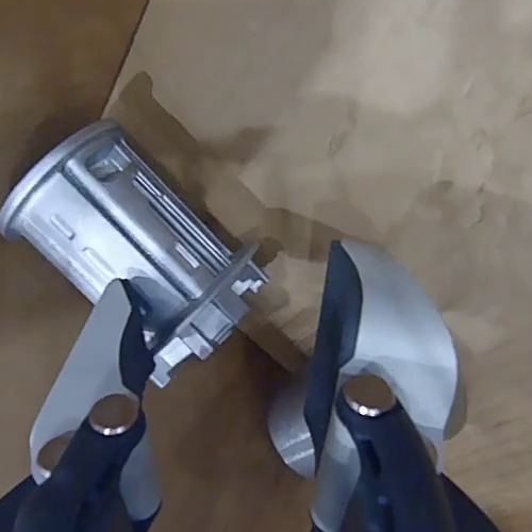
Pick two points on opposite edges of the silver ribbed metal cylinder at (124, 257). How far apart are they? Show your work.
Physical size ≈ 3.6 cm
Endpoints: (86, 297), (180, 199)
Size in the image = √((180 - 86)² + (297 - 199)²) = 136 px
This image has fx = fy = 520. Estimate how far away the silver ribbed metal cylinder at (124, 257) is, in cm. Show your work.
Distance = focal length · physical size / size in the image = 520 · 3.6 / 136 = 13.8 cm
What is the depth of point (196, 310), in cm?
12.5
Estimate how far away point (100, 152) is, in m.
0.14
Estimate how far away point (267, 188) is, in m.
0.15
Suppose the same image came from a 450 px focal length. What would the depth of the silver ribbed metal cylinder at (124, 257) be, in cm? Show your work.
Distance = focal length · physical size / size in the image = 450 · 3.6 / 136 = 11.9 cm
